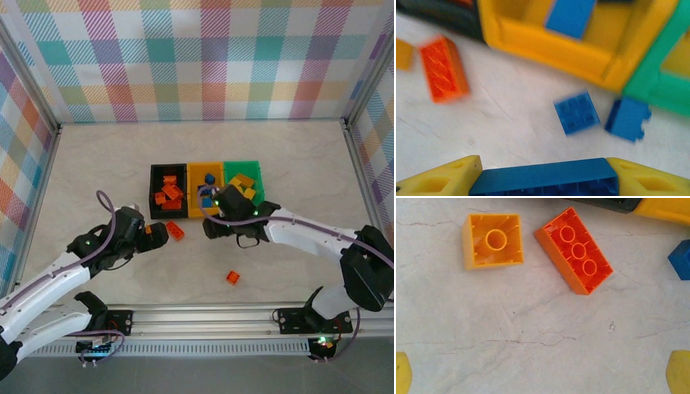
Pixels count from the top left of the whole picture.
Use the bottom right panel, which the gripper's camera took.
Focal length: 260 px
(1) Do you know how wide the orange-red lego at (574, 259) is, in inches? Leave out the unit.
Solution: 1.5
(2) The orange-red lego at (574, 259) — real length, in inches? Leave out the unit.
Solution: 2.5
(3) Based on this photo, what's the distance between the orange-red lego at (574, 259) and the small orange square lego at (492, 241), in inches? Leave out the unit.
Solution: 2.8
